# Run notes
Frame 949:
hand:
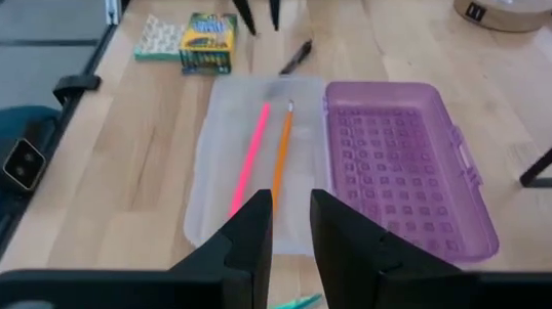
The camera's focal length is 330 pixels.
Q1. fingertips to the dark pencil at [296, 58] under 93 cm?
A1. yes

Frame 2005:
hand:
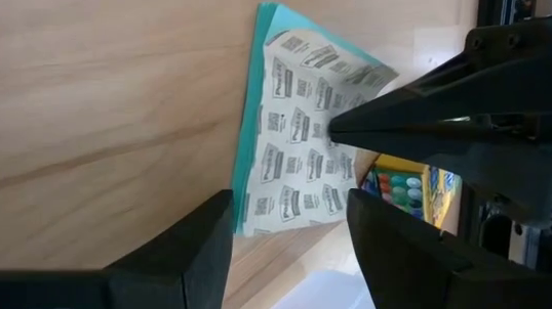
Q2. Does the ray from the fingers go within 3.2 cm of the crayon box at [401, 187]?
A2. no

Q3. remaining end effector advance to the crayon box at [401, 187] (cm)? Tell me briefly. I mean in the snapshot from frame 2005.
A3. 7.0 cm more.

